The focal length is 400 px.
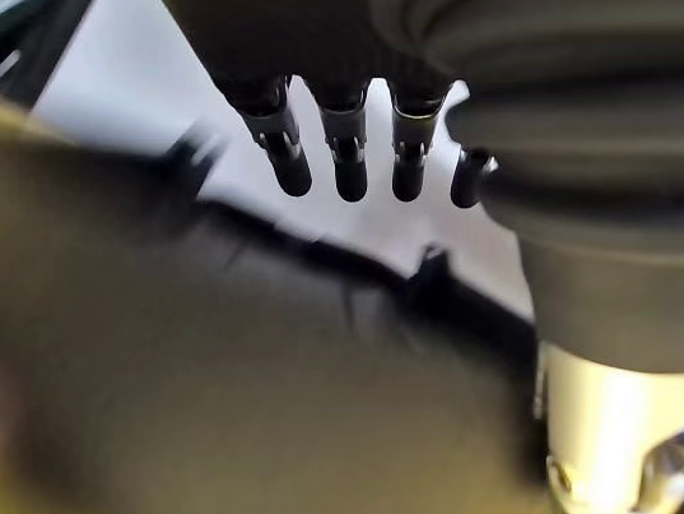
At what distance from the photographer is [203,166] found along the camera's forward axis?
0.216 meters

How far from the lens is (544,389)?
0.353 ft

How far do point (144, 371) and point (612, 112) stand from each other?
14.3 cm

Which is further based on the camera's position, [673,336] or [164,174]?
[164,174]

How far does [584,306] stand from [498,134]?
1.40 inches

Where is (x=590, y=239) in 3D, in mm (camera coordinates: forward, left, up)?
(60, -38, 3)

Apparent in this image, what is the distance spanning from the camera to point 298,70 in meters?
0.089

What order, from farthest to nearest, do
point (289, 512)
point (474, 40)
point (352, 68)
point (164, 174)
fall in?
point (164, 174), point (289, 512), point (352, 68), point (474, 40)

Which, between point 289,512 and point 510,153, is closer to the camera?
point 510,153

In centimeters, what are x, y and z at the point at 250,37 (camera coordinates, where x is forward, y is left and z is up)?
(8.1, 1.7, 4.1)

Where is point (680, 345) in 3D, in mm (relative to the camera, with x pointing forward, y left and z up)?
(67, -61, -16)

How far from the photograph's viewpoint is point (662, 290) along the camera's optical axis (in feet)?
0.202

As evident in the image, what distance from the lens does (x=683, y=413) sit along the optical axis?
0.075 meters

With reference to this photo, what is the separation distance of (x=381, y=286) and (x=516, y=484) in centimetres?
10.2

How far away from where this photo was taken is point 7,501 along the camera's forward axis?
0.115 metres

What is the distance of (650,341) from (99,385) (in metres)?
0.151

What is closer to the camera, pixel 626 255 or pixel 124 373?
pixel 626 255

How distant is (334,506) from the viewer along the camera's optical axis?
12.0cm

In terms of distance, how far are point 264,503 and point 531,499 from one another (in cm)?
9.1

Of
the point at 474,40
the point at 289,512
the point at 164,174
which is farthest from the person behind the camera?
the point at 164,174

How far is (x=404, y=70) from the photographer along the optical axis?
0.082 m

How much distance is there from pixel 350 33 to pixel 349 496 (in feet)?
0.410

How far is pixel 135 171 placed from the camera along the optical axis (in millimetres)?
190
